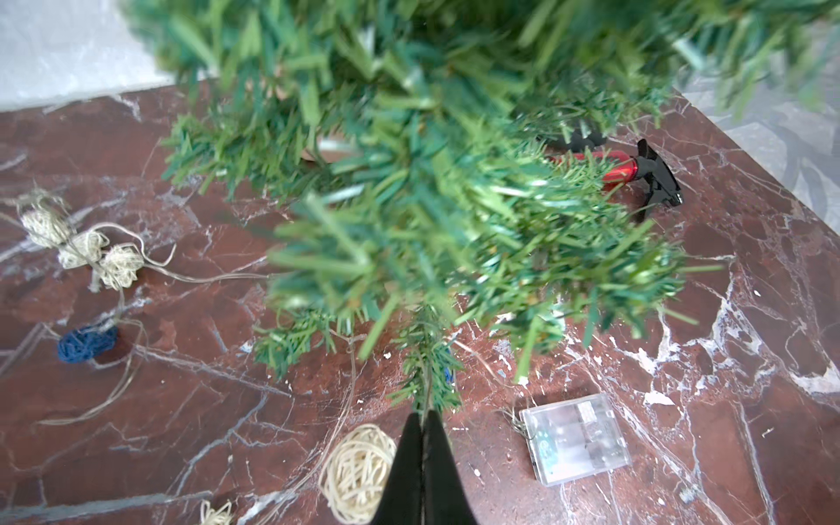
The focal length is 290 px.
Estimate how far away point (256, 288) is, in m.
0.284
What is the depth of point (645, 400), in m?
0.280
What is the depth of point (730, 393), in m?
0.292
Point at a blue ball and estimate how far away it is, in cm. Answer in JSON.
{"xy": [85, 341], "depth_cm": 22.8}
